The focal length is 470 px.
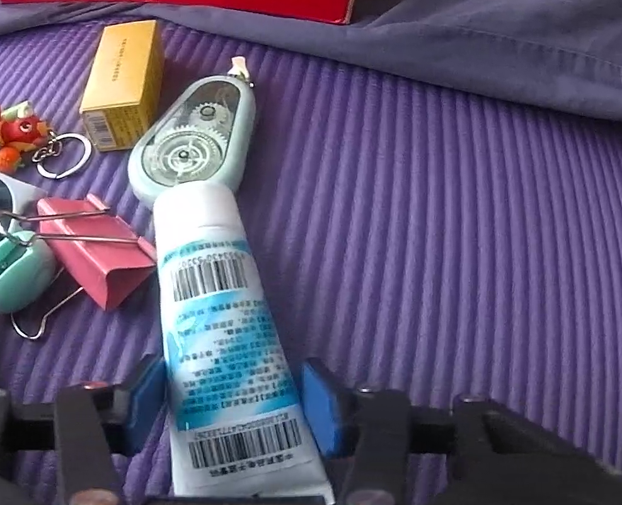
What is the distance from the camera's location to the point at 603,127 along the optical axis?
0.820 feet

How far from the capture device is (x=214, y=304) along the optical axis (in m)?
0.134

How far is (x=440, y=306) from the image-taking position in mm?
190

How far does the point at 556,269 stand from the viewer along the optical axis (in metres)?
0.200

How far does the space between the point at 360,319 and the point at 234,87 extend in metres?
0.127

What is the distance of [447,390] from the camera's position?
0.172 m

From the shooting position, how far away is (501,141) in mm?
235

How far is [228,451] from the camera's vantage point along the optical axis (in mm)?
111

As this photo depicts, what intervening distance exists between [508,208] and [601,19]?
0.496ft

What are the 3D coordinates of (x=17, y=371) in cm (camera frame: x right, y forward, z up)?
(-11.8, 16.1, -5.0)

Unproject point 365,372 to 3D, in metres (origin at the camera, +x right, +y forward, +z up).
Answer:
(0.022, 0.174, -0.045)

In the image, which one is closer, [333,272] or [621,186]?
[333,272]

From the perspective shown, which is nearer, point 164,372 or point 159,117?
point 164,372

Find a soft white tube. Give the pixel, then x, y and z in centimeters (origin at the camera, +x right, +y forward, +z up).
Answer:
(218, 305), at (-2.6, 13.3, -1.5)

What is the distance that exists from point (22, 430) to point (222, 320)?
66mm

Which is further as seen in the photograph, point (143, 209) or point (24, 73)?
point (24, 73)

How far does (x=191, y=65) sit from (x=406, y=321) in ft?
0.602

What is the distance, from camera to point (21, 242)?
0.166m
